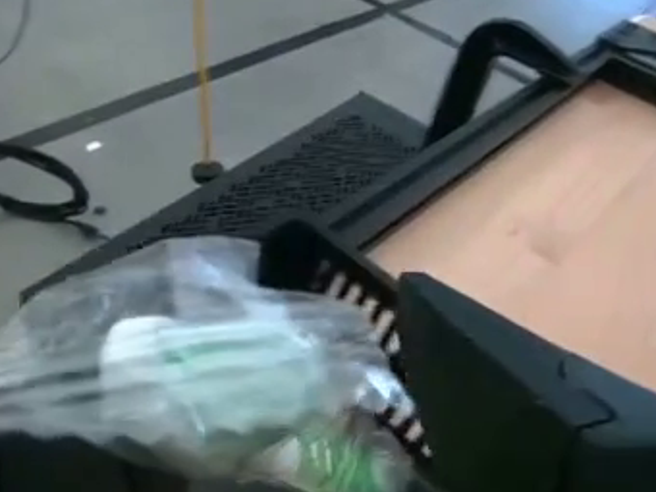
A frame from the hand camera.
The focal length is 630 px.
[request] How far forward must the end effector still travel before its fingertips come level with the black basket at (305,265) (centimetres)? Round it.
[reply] Estimated 10 cm.
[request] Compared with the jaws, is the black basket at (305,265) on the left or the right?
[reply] The answer is right.
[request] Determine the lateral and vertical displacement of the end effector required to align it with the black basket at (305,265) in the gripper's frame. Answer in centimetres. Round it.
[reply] Shift 1 cm right and 5 cm down.
